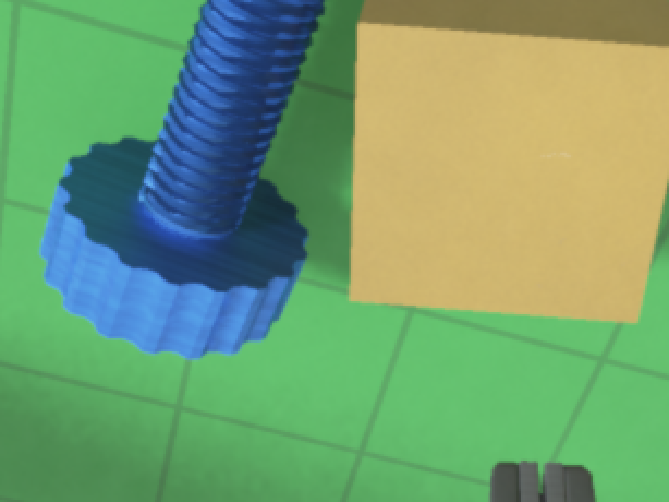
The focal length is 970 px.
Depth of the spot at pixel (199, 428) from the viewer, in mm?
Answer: 252 mm
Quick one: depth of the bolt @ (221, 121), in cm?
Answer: 16.9 cm
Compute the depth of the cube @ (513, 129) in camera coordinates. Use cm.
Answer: 14.4 cm
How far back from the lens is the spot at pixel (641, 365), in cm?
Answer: 22.5 cm
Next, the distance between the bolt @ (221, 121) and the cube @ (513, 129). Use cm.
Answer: 5.3 cm
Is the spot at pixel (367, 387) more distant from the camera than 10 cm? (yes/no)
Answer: yes
